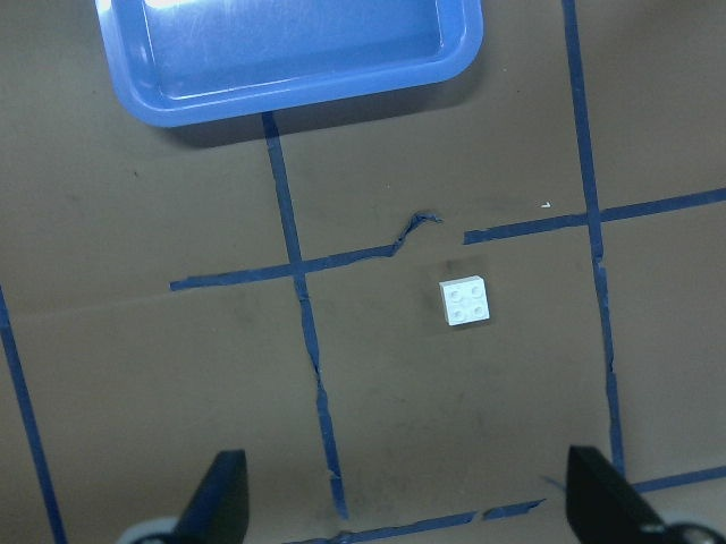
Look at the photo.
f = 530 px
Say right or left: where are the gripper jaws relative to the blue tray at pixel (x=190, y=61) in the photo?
Right.
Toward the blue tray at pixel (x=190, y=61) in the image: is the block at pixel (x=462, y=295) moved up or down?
Up.
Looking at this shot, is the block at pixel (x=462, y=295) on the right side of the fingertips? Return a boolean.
True
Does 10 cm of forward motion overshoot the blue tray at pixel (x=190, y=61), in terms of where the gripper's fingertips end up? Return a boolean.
False
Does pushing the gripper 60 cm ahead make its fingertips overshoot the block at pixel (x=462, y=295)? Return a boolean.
True
